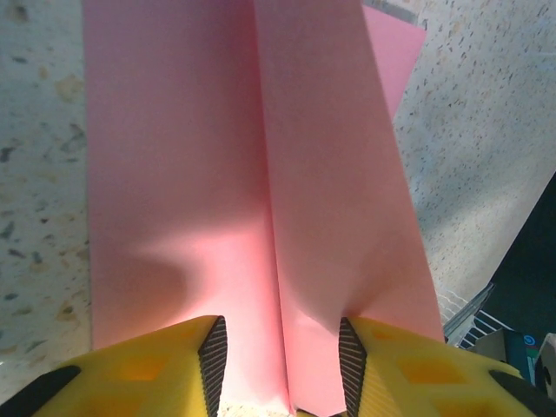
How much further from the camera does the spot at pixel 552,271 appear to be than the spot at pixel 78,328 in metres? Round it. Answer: About 0.48 meters.
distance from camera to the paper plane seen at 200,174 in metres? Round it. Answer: About 0.08 meters.
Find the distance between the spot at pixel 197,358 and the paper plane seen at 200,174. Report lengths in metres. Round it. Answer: About 0.04 meters.
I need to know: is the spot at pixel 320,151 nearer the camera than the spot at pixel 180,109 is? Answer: No.
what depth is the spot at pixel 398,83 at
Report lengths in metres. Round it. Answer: About 0.12 meters.
